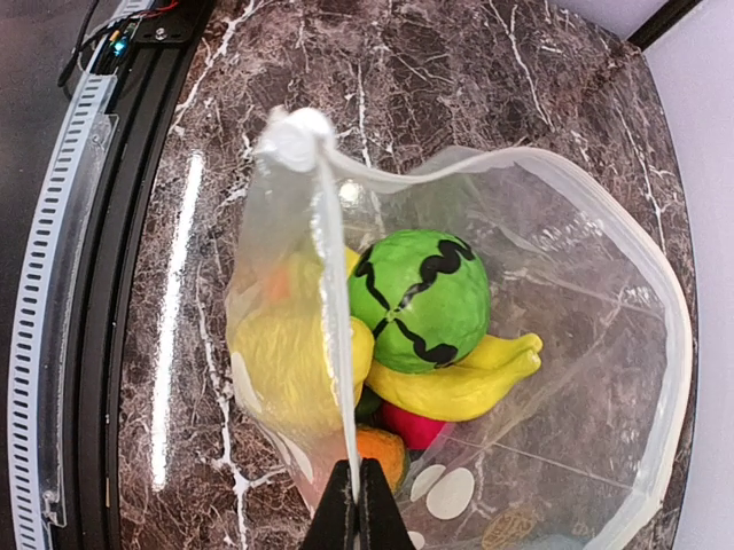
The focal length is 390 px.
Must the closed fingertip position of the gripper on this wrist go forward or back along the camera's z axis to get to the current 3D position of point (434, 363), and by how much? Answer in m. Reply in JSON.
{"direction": "forward", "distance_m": 0.094}

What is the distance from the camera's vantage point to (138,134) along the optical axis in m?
0.328

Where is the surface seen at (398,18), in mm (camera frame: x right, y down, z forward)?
(52, -316, 410)

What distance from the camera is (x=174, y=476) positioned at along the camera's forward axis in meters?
0.282

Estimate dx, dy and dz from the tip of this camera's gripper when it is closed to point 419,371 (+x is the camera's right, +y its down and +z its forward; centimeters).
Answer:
(3.2, -0.3, 10.3)

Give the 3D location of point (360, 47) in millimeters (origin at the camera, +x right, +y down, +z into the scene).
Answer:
(5, -257, 391)

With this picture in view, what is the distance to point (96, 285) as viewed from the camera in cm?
29.8

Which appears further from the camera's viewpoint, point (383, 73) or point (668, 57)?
point (668, 57)

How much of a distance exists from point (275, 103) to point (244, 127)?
4.1cm

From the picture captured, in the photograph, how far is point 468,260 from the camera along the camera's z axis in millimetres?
182

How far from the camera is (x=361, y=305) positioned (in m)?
0.184

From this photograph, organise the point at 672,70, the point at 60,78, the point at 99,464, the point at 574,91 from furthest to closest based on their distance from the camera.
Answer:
the point at 672,70 > the point at 574,91 > the point at 60,78 > the point at 99,464

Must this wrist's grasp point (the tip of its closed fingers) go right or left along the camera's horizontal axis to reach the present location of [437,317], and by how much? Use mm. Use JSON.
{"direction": "right", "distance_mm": 37}

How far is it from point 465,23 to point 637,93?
12.67 inches

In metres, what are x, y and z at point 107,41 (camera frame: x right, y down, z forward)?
(-0.291, -0.274, 0.339)

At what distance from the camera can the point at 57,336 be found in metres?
0.280

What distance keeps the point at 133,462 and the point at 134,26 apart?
46.6 centimetres

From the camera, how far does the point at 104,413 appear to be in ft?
0.917

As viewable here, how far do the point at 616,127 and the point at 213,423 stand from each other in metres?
0.611

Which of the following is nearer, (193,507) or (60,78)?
(193,507)

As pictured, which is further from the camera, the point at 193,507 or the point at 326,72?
the point at 326,72

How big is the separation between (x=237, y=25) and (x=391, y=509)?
469 mm

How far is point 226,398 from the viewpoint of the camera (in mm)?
303

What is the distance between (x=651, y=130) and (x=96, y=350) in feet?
2.540

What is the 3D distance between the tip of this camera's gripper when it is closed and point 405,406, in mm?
135

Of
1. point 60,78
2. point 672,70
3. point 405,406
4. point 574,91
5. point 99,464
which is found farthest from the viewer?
point 672,70

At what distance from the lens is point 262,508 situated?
290 mm
